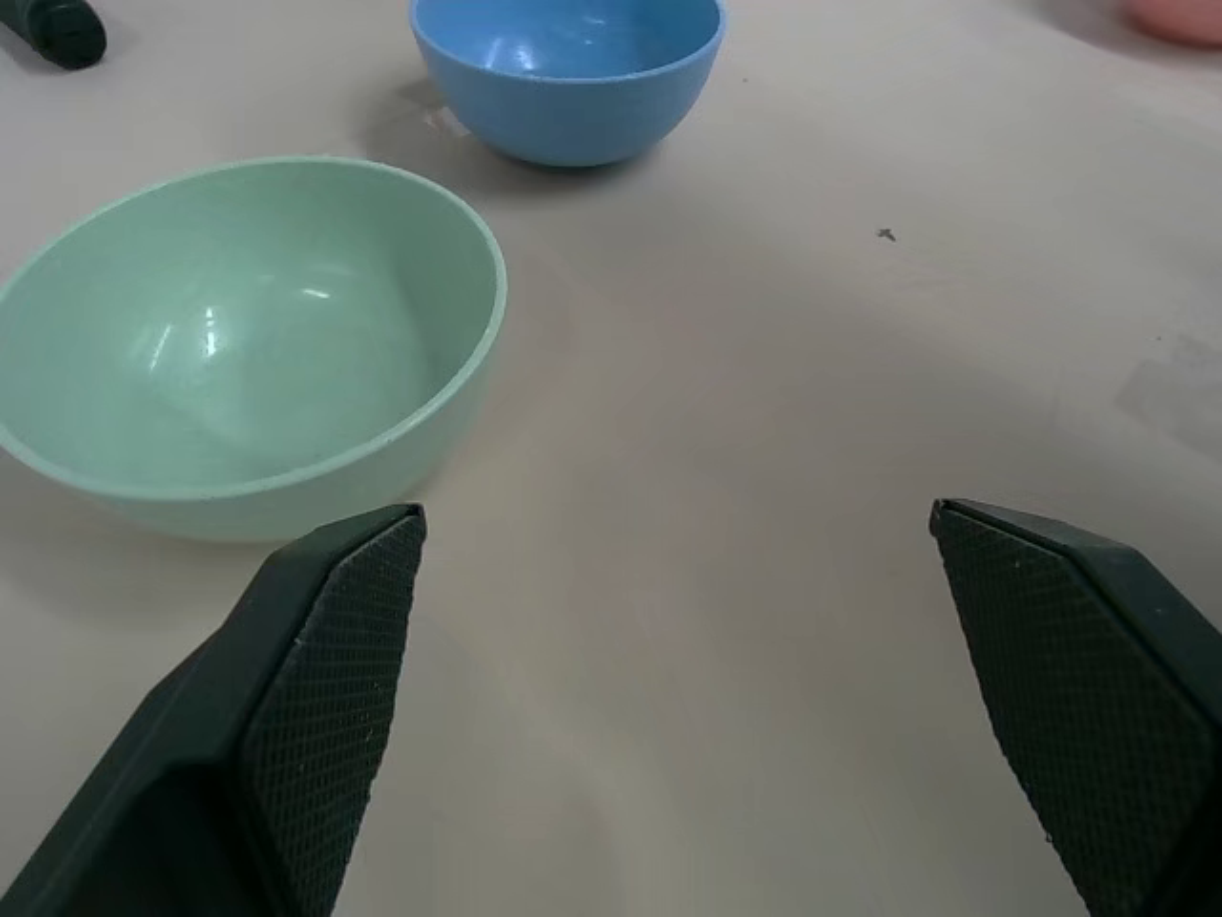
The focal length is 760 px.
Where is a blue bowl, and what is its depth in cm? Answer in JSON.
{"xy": [592, 62], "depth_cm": 34.6}
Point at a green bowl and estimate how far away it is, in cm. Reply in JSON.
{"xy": [249, 352], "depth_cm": 24.1}
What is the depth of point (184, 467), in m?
0.218
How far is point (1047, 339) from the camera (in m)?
0.273
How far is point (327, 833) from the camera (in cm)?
6.9
